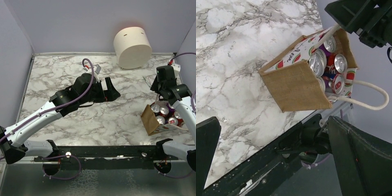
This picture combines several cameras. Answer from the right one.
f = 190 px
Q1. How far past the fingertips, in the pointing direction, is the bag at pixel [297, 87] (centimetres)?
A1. I'd say 21.7 cm.

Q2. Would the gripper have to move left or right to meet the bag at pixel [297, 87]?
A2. I'm going with right.

